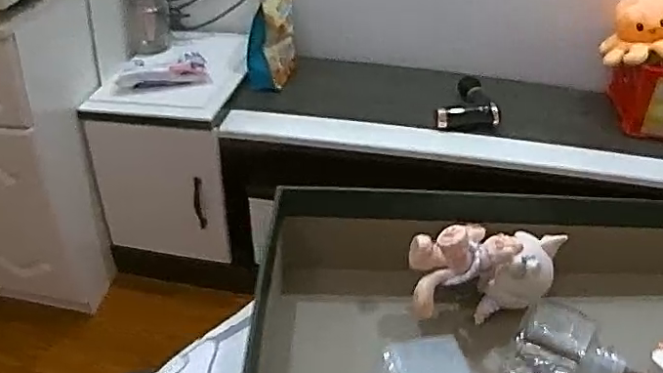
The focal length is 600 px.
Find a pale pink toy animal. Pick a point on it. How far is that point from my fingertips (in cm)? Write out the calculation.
Where the fingertips would meet: at (417, 358), depth ≈ 13.1 cm
Pale pink toy animal: at (511, 267), depth ≈ 29.4 cm
Ahead = object depth - fingertip depth = 29.4 - 13.1 = 16.3 cm
Right of the fingertips ≈ 4.6 cm
Down from the fingertips ≈ -0.2 cm
Distance = √(ahead² + right² + down²) = √(16.3² + 4.6² + (-0.2)²) = 16.9 cm
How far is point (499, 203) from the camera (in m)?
0.327
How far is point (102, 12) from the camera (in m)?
1.065
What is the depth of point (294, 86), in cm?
123.2
